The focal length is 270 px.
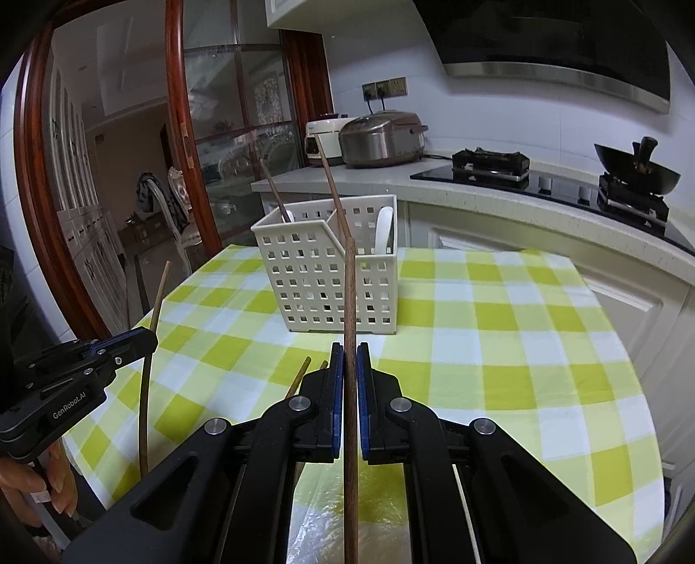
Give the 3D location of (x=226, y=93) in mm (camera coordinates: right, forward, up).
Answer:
(-606, 968, 959)

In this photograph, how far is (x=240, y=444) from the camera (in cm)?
6.7

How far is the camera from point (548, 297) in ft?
1.074

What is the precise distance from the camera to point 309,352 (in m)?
0.312

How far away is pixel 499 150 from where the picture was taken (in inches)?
33.79

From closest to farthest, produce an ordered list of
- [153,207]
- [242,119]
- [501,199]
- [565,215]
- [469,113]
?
[565,215], [501,199], [469,113], [242,119], [153,207]

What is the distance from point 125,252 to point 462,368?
18.148 feet

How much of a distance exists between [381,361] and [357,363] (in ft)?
0.608

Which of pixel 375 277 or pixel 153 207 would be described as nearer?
pixel 375 277

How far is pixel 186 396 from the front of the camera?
10.36 inches

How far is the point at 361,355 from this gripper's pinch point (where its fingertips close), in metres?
0.019

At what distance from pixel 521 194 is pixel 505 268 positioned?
0.673 feet

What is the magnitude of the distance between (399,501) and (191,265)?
8.219 feet

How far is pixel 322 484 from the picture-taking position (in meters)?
0.175

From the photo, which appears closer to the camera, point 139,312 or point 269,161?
point 269,161

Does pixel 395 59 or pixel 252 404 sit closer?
pixel 252 404

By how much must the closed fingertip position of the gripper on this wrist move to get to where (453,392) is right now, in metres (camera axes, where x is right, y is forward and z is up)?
(0.102, 0.107, -0.068)

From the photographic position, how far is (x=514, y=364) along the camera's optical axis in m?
0.247

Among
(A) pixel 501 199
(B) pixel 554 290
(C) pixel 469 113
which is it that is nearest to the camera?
(B) pixel 554 290

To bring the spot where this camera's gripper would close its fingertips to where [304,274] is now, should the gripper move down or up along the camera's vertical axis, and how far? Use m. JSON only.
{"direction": "up", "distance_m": 0.050}

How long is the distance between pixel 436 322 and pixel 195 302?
418mm

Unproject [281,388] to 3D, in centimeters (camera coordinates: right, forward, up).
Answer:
(-7.3, 27.0, -11.0)

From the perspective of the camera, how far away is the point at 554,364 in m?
0.230

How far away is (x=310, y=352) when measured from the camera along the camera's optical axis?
0.311 metres

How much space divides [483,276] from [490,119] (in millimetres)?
841

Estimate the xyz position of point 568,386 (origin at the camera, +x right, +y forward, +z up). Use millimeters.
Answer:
(235, 201, -107)

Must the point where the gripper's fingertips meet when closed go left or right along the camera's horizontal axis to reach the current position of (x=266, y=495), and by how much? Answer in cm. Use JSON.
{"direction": "left", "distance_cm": 2.0}
